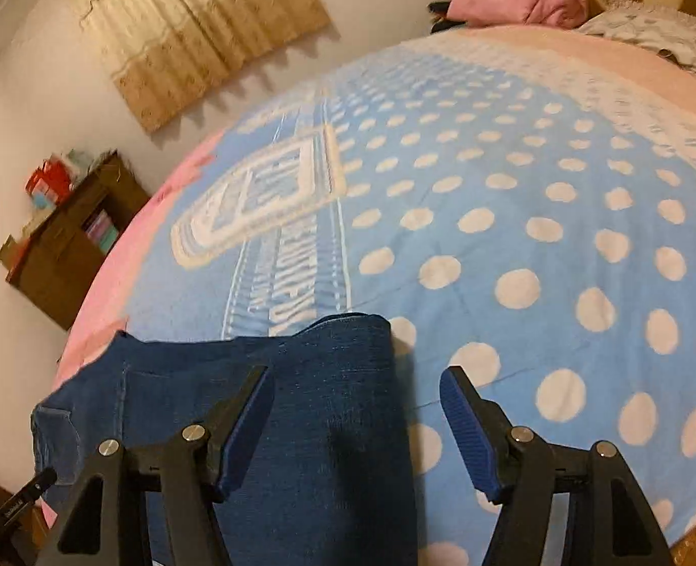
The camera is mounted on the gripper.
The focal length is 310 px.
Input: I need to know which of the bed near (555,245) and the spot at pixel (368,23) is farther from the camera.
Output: The spot at pixel (368,23)
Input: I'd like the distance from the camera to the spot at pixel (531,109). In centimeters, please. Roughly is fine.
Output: About 30 cm
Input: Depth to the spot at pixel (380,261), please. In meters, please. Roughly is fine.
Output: About 0.23 m
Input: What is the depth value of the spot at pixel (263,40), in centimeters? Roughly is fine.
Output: About 141 cm
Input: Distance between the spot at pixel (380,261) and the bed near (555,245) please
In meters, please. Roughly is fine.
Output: About 0.13 m
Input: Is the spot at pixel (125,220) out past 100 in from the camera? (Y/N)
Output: N
